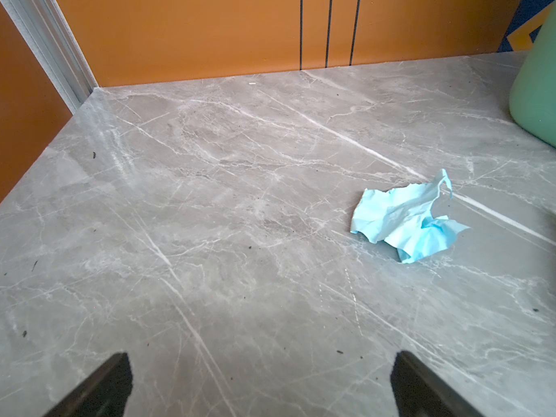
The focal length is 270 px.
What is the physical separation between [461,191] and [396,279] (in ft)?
0.32

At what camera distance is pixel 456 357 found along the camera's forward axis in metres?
0.15

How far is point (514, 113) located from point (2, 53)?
551mm

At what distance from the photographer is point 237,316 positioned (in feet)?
0.56

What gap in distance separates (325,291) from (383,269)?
0.137 ft

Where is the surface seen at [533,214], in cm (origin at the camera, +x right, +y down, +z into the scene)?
(18.3, 0.5, 20.9)

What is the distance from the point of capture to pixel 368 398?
14.1 cm

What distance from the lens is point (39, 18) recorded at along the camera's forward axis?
334 mm

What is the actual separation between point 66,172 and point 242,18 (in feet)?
0.93

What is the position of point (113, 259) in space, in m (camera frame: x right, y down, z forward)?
(-0.126, 0.036, 0.201)

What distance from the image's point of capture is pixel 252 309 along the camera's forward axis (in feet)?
0.57

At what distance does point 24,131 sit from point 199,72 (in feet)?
0.79

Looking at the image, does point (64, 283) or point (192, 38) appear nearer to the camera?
point (64, 283)

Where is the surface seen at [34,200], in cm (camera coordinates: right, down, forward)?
(-23.2, -0.7, 24.6)

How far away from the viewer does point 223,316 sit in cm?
17.0

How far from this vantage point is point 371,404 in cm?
14.0

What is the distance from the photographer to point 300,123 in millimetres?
301

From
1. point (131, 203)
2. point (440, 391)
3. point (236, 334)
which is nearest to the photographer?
point (440, 391)

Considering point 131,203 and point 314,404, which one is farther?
point 131,203

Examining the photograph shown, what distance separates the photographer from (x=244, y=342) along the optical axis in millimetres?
160

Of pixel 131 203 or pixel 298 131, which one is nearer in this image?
pixel 131 203

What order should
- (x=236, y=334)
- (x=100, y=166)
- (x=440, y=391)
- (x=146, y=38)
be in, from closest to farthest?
(x=440, y=391) → (x=236, y=334) → (x=100, y=166) → (x=146, y=38)

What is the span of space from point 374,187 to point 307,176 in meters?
0.06
